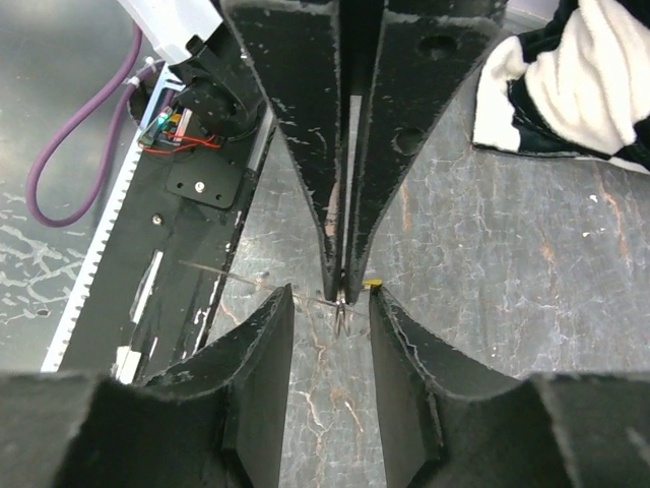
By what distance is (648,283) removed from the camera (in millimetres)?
500

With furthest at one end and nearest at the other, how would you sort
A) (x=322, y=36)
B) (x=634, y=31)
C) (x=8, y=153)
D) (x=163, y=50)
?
1. (x=8, y=153)
2. (x=634, y=31)
3. (x=163, y=50)
4. (x=322, y=36)

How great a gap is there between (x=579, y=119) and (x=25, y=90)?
1.880ft

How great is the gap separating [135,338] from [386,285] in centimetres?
25.1

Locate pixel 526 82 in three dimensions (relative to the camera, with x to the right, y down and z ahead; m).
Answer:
(0.229, -0.183, 0.490)

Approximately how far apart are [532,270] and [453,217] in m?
0.108

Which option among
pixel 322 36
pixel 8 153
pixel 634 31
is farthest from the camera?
pixel 8 153

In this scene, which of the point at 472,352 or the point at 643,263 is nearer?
the point at 472,352

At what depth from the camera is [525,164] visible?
20.01 inches

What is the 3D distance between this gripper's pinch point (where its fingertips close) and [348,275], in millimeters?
12

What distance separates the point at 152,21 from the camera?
12.22 inches

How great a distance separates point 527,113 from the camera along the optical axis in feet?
1.631

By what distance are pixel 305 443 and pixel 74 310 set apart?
25.2 cm

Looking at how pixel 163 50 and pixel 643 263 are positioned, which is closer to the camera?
pixel 163 50

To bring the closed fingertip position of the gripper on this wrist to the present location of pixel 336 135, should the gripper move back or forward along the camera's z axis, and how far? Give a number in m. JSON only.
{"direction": "back", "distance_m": 0.037}

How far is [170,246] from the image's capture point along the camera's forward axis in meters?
0.437

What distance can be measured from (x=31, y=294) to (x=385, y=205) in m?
0.408

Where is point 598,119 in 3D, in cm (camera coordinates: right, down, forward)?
(28.4, -12.9, 44.4)

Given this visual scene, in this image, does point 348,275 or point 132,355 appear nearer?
point 348,275

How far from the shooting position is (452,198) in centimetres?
48.9

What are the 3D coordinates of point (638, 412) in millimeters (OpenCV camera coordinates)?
(23, 12, 31)

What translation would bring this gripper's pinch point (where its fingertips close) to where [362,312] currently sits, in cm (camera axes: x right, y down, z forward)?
(3.6, 5.3, 30.3)

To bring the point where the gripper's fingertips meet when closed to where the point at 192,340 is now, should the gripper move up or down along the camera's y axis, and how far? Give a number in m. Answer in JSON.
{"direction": "down", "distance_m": 0.075}

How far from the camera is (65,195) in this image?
0.434 metres

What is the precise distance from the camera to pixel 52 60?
0.458 metres

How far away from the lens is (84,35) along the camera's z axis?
46.7cm

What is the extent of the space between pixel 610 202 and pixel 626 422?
0.583 meters
